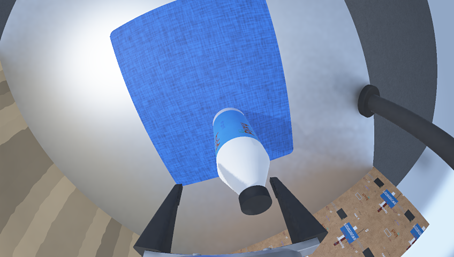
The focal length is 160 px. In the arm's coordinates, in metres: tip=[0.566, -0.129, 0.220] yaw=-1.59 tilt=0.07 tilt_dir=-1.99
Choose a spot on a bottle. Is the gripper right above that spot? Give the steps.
Bottle: at (241, 160)
Spot straight below the gripper: (215, 113)
Error right in the image ≈ 0.019 m
Error up in the image ≈ 0.000 m
Image right, in the arm's axes = (cos(yaw), sin(yaw)) = (cos(-1.59), sin(-1.59)) = (-0.019, -1.000)
Image up, in the arm's axes = (-sin(yaw), cos(yaw)) = (1.000, -0.019)
Move = error right · image right + error up · image up = 0.019 · (-0.019, -1.000) + 0.000 · (1.000, -0.019) = (0.000, -0.019) m
New position = tip + move = (0.566, -0.129) + (0.000, -0.019) = (0.566, -0.148) m
Distance to move = √(0.000² + (-0.019)²) = 0.019 m
Lined up (within 0.02 m)? 0.019 < 0.02, so yes
